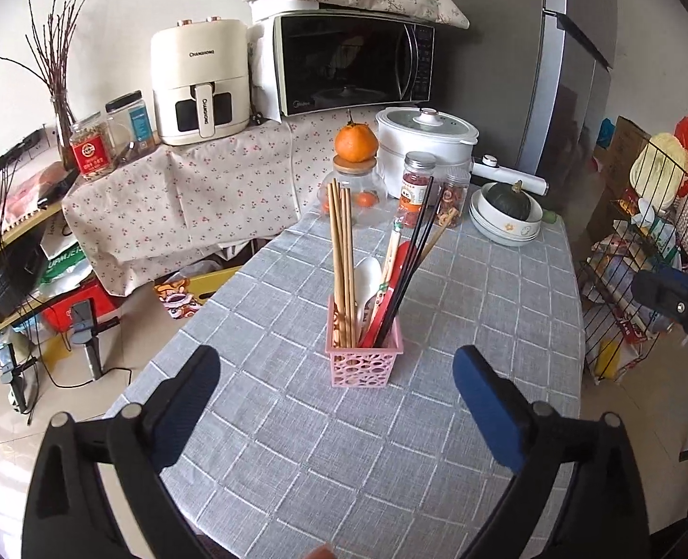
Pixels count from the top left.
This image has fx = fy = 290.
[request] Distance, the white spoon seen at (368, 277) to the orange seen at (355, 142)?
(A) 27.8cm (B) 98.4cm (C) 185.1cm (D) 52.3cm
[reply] (A)
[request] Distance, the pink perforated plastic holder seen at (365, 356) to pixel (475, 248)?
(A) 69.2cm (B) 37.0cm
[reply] (B)
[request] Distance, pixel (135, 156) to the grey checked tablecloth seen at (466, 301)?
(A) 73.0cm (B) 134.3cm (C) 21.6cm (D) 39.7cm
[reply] (A)
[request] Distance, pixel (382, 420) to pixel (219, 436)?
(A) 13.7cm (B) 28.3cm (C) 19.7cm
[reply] (C)
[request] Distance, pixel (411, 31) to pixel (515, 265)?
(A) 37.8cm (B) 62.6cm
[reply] (B)
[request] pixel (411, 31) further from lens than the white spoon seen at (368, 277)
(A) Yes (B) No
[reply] (A)
